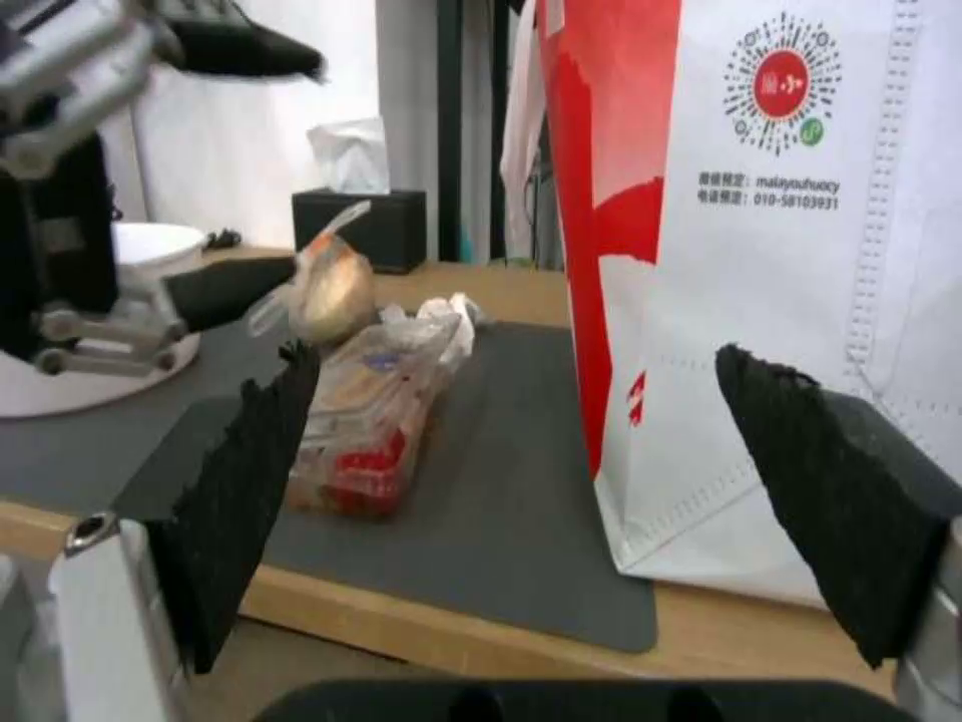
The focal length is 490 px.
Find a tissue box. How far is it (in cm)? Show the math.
Pixel: (389, 234)
Endpoints: (294, 230), (426, 232)
Size in the image = √((426 − 294)² + (232 − 230)²) = 132 px
True size ≈ 22.6 cm
Distance from the camera = focal length × true size ÷ size in the image = 490 × 22.6 ÷ 132 = 83.9 cm
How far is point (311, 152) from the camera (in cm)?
94.5
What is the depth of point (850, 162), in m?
0.21
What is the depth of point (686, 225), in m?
0.23
